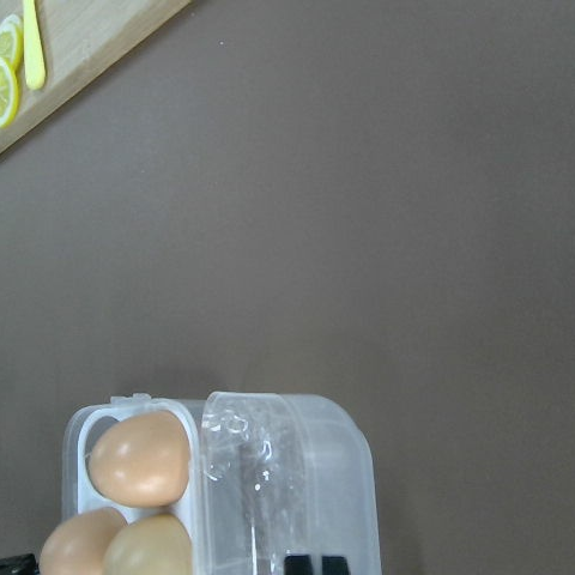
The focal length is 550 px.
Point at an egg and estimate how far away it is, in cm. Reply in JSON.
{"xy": [140, 458], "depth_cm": 24.0}
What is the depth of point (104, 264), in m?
0.38
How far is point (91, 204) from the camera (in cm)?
39.7
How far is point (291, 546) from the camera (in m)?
0.20
